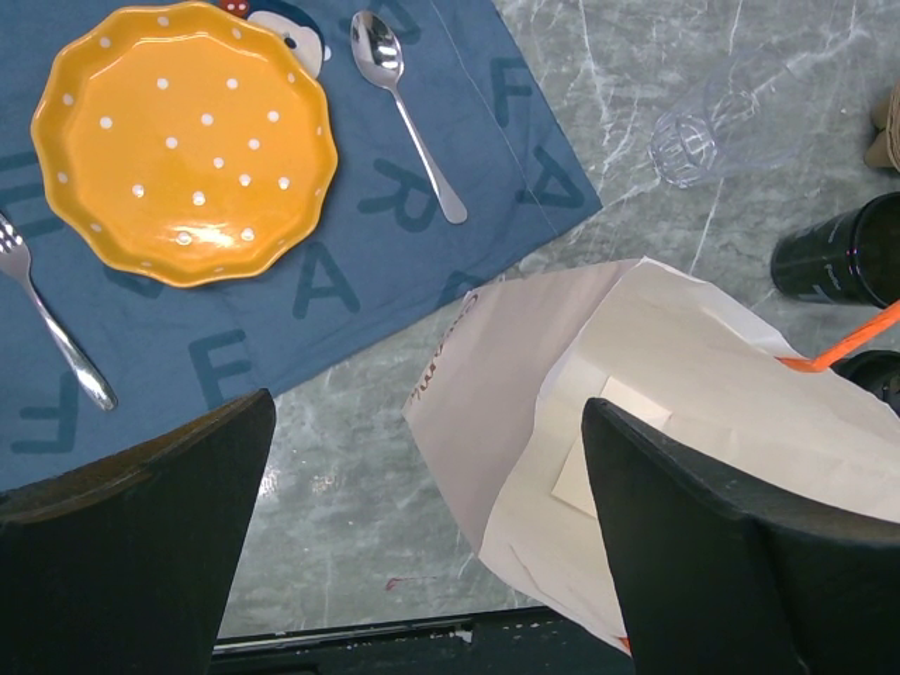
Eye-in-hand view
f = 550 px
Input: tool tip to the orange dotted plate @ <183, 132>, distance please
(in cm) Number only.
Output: 34.5
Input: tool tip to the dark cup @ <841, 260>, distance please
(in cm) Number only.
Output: 40.7
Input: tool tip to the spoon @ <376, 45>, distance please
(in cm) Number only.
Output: 35.4
